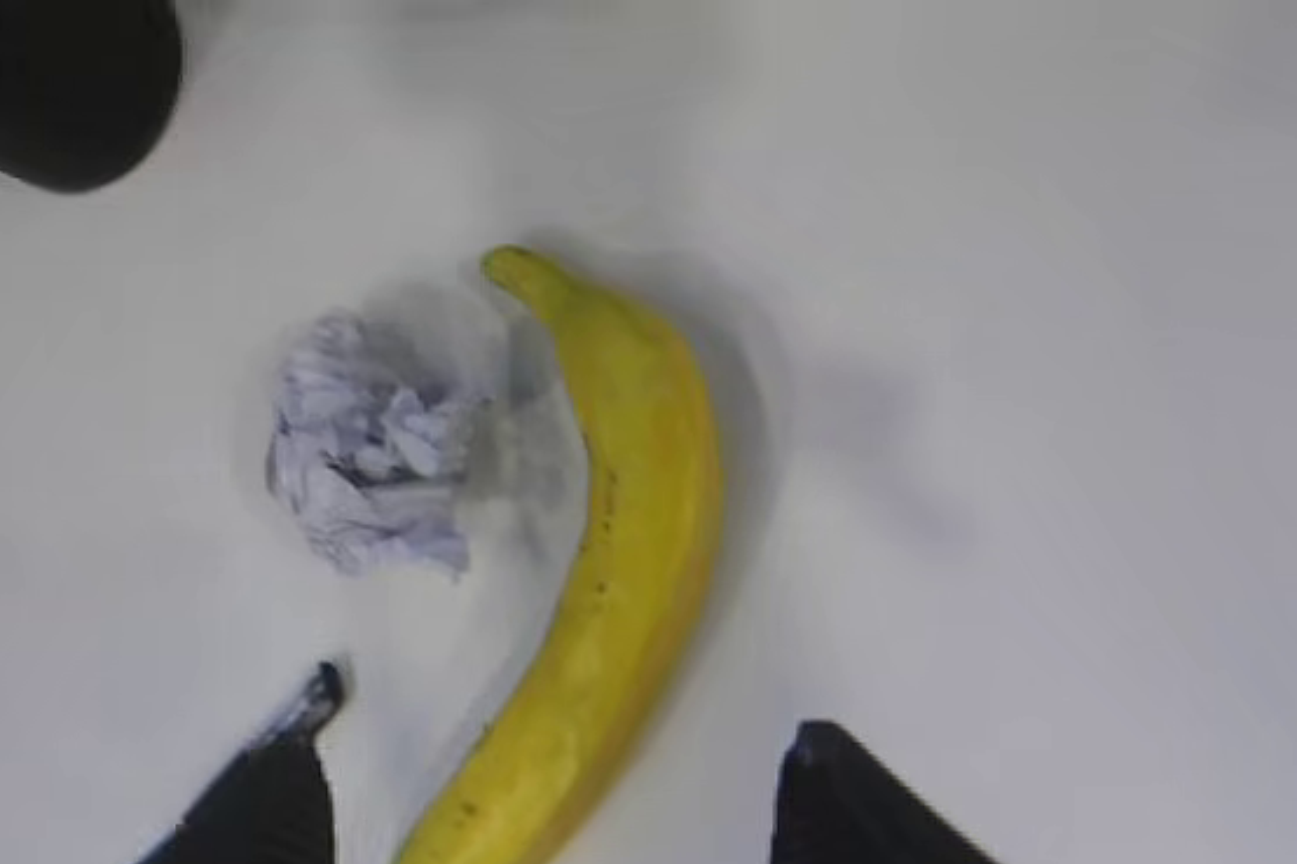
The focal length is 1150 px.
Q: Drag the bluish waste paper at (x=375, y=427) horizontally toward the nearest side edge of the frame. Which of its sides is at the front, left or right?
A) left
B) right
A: A
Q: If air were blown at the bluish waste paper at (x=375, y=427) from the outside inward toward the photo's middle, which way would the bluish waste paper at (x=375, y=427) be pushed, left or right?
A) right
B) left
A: A
